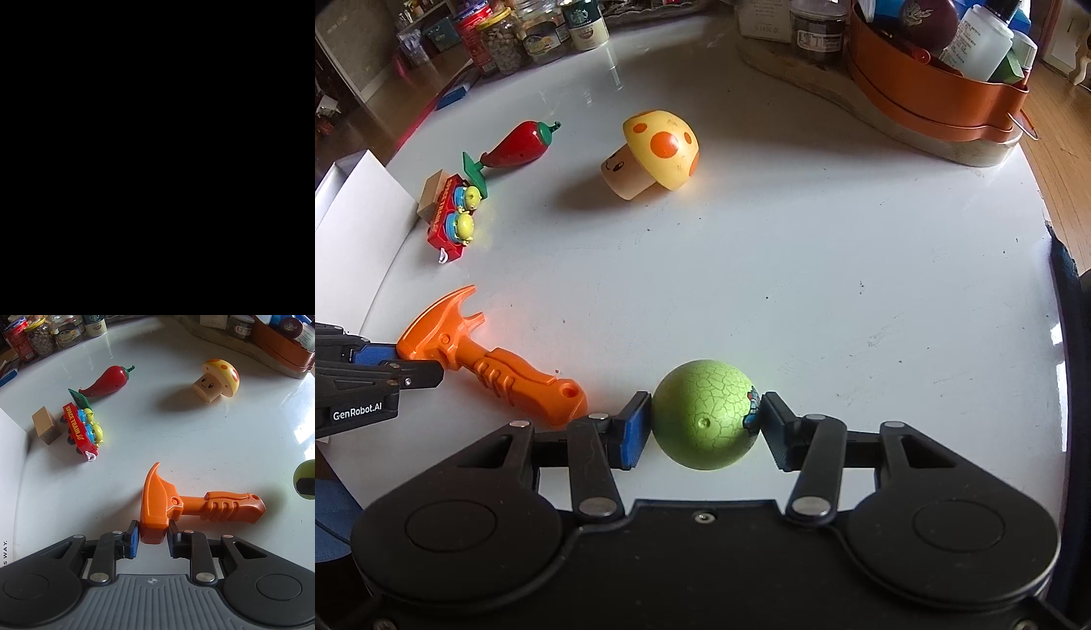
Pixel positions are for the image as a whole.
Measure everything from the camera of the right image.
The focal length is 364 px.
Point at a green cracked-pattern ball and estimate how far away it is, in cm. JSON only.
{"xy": [705, 414], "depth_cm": 11.4}
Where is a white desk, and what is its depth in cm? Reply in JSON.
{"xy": [800, 270], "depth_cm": 23.5}
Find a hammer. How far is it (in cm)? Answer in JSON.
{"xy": [493, 368], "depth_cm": 19.4}
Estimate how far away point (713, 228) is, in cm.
25.7
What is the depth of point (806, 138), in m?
0.284
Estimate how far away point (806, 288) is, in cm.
22.9
